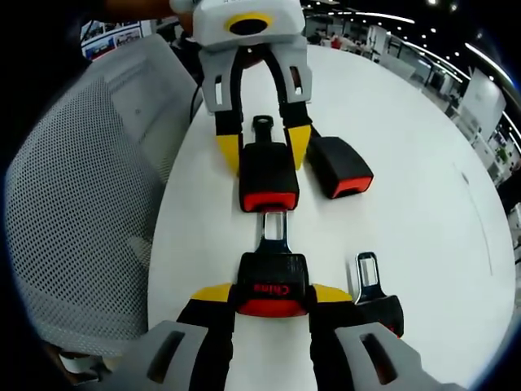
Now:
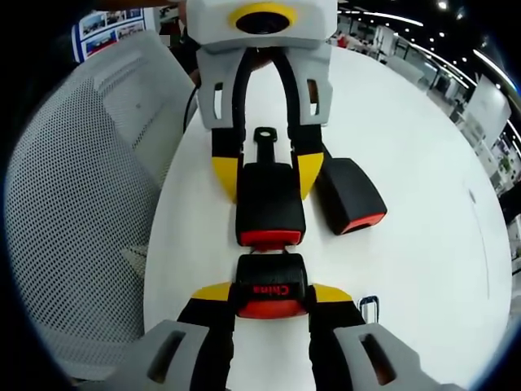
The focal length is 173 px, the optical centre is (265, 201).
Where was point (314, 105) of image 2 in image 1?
[299, 88]
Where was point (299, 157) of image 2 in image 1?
[289, 130]
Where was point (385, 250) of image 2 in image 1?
[378, 215]
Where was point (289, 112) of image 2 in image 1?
[278, 95]
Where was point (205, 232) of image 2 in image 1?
[210, 202]
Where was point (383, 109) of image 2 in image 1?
[373, 99]
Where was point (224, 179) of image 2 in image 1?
[227, 153]
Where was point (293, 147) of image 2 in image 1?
[284, 123]
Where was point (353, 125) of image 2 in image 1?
[342, 112]
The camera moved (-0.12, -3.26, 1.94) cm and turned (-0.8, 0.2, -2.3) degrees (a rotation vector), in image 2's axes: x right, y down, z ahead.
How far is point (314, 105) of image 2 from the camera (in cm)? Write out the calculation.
In image 1: (299, 88)
Lens distortion: too large to triangulate
Depth by eye ≈ 11.8 cm
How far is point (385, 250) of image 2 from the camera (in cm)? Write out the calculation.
In image 1: (378, 215)
Lens distortion: too large to triangulate
Depth by eye ≈ 14.3 cm
